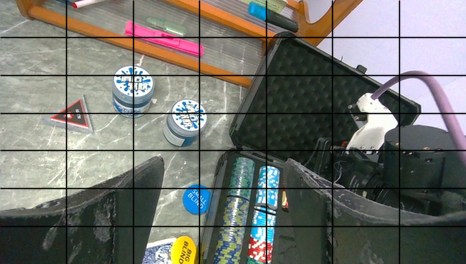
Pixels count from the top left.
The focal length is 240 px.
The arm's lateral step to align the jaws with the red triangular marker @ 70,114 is 10 inches left.
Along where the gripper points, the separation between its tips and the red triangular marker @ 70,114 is 7 inches.
